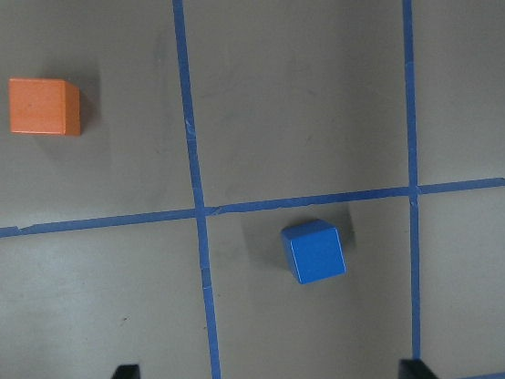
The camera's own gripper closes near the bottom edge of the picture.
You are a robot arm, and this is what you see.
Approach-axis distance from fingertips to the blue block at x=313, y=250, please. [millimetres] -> approximately 259 mm
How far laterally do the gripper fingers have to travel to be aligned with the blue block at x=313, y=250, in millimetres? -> 64 mm to the right
